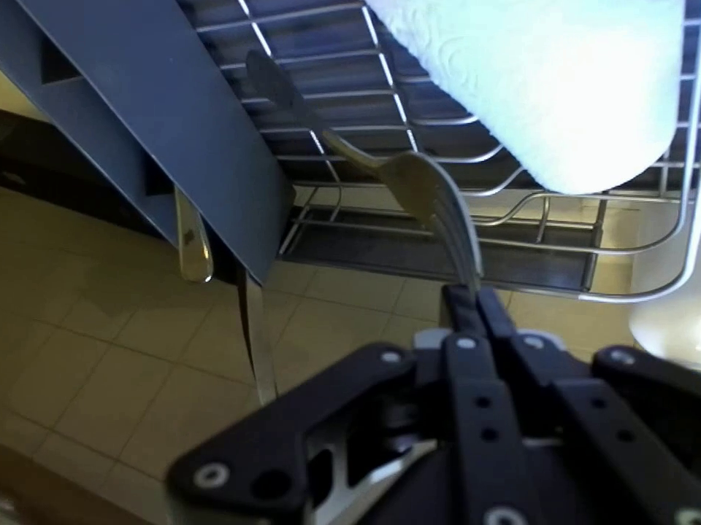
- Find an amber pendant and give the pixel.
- amber pendant not visible
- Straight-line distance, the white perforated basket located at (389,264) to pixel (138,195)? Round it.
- not in the image
- Depth reading at pixel (400,372)? Round it.
- approx. 5 inches
- What's the range from the camera to the blue-grey cutlery holder located at (167,110)? Round it.
- approx. 14 inches
